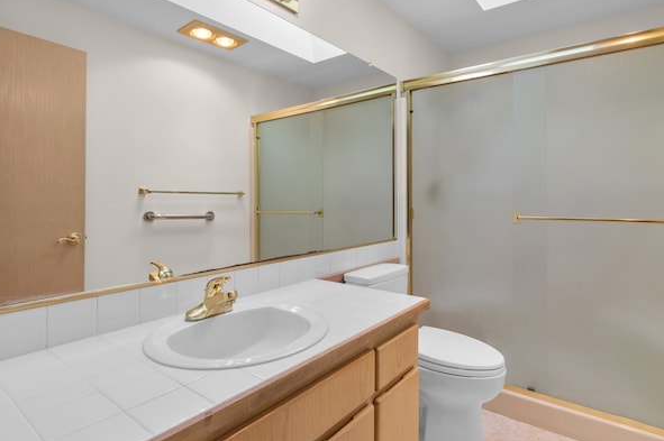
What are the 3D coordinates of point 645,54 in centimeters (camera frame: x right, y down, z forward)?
(145, -77, 160)

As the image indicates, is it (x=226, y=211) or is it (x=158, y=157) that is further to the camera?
(x=226, y=211)

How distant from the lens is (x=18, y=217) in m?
0.84

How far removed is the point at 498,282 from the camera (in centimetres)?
201

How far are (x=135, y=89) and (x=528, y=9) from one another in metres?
2.30

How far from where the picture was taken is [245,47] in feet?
4.33

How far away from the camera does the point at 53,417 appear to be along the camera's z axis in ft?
1.90

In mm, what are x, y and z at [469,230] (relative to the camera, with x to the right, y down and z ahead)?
(815, 59, 2094)

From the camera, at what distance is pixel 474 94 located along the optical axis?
6.67 feet

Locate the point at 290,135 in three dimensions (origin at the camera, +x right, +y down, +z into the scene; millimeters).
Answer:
(-177, -368, 1535)

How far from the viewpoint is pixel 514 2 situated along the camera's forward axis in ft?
6.83

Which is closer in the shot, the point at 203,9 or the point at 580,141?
the point at 203,9

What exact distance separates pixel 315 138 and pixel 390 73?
775mm

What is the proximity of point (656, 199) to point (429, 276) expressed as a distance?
1.18 metres

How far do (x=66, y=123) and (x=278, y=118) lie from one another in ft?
2.39

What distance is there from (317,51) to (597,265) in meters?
1.74

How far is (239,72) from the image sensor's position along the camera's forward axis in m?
1.29

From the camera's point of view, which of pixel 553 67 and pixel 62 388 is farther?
pixel 553 67

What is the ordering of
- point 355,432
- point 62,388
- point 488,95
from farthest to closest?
1. point 488,95
2. point 355,432
3. point 62,388

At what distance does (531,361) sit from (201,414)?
1918 millimetres

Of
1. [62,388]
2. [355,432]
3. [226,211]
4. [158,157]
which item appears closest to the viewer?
[62,388]

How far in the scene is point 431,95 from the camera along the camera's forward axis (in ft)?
7.16

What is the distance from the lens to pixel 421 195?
225cm
